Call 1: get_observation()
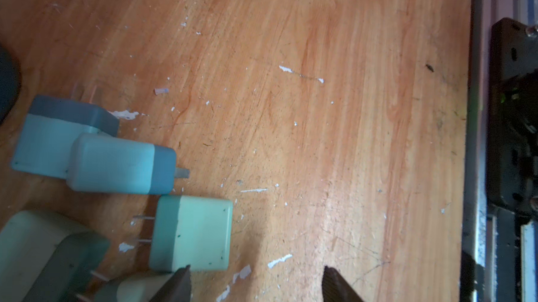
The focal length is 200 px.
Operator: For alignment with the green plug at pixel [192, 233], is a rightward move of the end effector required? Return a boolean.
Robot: False
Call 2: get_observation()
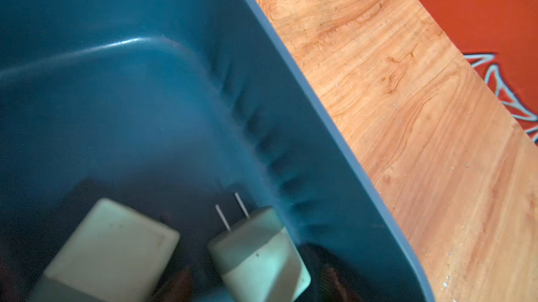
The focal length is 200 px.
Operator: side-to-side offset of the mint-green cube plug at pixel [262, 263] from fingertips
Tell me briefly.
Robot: Something like 0.4 cm to the right.
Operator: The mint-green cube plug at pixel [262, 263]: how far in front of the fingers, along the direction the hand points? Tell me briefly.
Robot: 0.7 cm or so.
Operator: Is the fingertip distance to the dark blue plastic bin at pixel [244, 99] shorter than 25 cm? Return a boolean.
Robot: True
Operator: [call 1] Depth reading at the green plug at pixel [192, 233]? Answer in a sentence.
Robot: It's 11.8 cm away.
